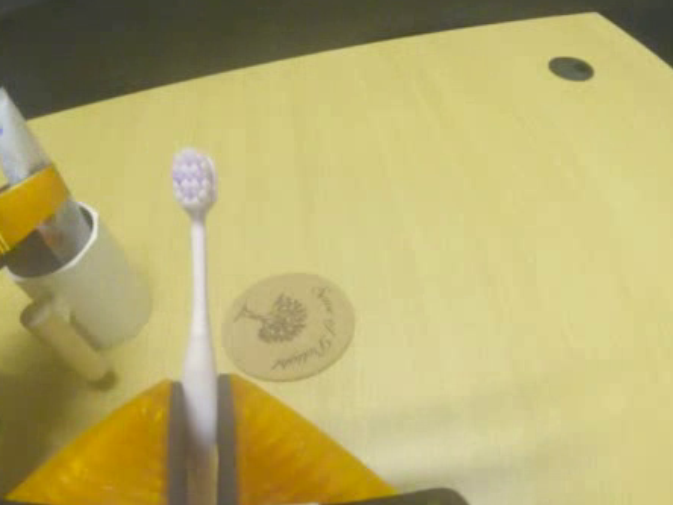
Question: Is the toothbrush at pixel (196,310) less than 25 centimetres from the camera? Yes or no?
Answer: yes

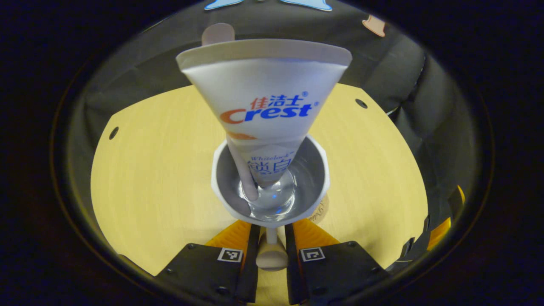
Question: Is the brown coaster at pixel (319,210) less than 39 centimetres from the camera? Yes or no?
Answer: yes

